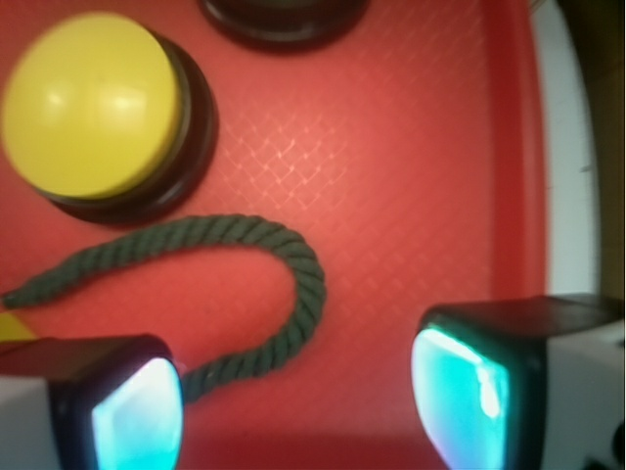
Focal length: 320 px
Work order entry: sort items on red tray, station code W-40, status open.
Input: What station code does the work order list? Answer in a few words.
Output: W-40
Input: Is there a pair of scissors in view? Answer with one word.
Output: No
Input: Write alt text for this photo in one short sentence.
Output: A dark green rope lies curved on a red tray beside a yellow-topped button, with gripper fingers at the bottom.
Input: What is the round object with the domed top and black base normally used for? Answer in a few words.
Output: Pressing to trigger something
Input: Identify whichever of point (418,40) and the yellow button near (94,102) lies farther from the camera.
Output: point (418,40)
